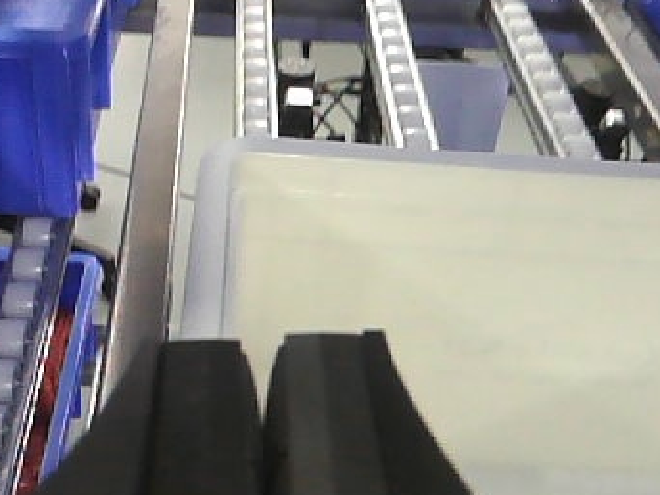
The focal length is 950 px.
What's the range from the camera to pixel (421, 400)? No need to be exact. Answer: Approximately 0.55 meters.
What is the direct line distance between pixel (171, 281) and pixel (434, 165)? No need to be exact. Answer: Just about 0.25 meters.
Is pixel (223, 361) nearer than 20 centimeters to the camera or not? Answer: yes
